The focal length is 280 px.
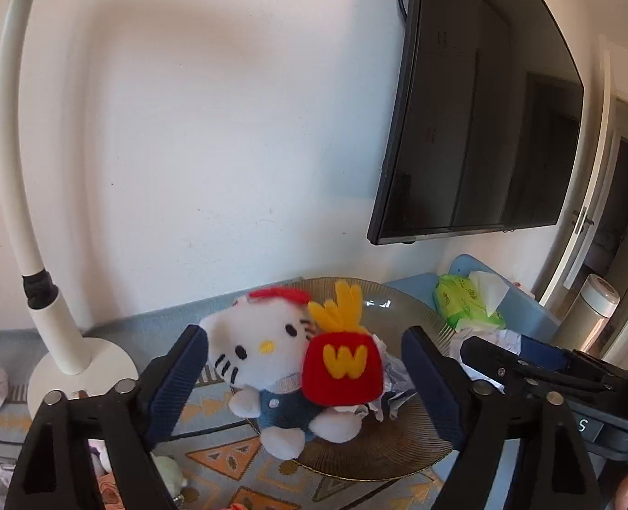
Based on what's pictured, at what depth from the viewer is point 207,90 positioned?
23.3 cm

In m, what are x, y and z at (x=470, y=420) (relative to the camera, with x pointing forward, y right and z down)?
(0.063, 0.046, 0.048)

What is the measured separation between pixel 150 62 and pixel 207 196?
16.1cm

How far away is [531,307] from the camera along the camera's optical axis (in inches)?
15.60

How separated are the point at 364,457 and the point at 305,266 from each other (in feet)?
0.888

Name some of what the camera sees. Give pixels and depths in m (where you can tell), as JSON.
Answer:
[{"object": "patterned mat", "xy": [222, 465], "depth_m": 0.202}, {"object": "white desk lamp", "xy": [71, 341], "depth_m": 0.205}, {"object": "brown glass bowl", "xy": [397, 461]}]

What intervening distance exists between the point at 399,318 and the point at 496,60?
1.276ft

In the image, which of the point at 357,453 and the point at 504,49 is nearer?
the point at 357,453

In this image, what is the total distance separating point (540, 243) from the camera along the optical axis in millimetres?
1066

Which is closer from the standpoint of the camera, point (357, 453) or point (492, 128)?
point (357, 453)

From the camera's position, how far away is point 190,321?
0.344 meters

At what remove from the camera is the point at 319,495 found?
19.1 cm

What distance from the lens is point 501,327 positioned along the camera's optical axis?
14.70 inches

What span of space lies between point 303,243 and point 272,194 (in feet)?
0.290

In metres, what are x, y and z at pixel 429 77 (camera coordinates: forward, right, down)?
(0.227, 0.119, -0.178)

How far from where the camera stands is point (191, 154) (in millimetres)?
259

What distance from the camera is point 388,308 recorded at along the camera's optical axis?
1.217 ft

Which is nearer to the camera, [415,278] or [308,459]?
[308,459]
